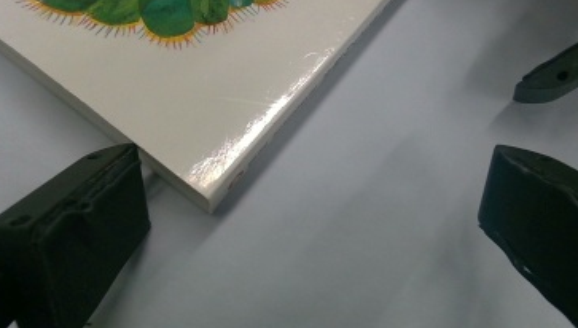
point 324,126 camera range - 12 cm.
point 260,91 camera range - 9 cm.
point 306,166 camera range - 11 cm.
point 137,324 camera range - 9 cm.
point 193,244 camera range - 10 cm.
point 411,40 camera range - 14 cm.
